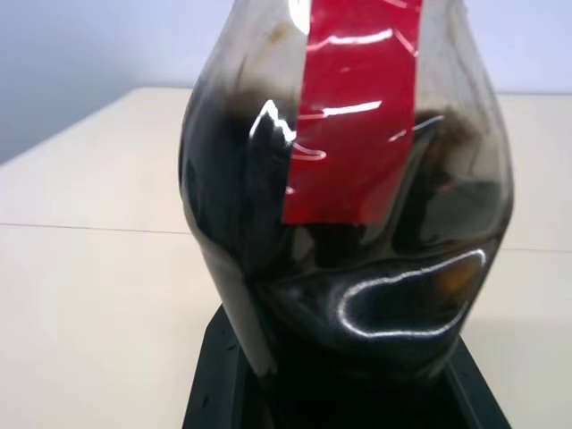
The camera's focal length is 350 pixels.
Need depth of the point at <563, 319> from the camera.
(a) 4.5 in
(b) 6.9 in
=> (b) 6.9 in
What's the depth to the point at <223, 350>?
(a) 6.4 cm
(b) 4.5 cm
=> (a) 6.4 cm
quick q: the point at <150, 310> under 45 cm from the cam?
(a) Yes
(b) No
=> (a) Yes
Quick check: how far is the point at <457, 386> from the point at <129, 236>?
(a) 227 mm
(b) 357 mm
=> (a) 227 mm
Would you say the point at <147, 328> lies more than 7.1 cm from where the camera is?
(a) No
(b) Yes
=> (b) Yes
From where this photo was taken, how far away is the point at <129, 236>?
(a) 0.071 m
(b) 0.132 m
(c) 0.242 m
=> (c) 0.242 m
